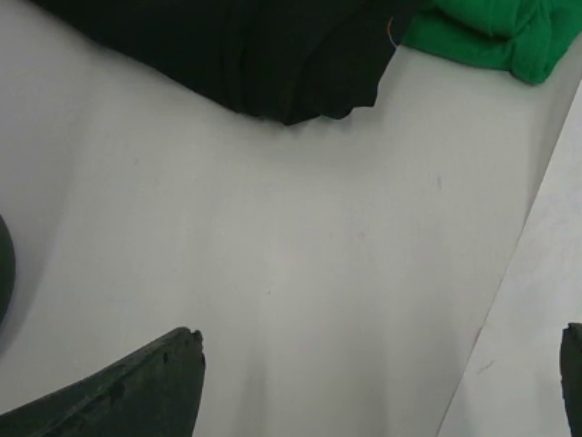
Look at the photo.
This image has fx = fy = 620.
what is distance of the spot at (544, 54) to the camera
In m, please. Just the number. -> 0.241
What is the distance between the camera and the spot at (171, 205), in m? Just the number. -> 0.234
Tell me how far into the scene the spot at (258, 71) sits, measured from the camera. In m, please. Just the number. -> 0.231
what depth is the spot at (511, 296) at
In m, please. Just the number. -> 0.202
Range to the spot at (212, 158), in m? Just the number. -> 0.244
Straight-line distance, the spot at (367, 177) to the spot at (258, 71), in m? Just the number. -> 0.055
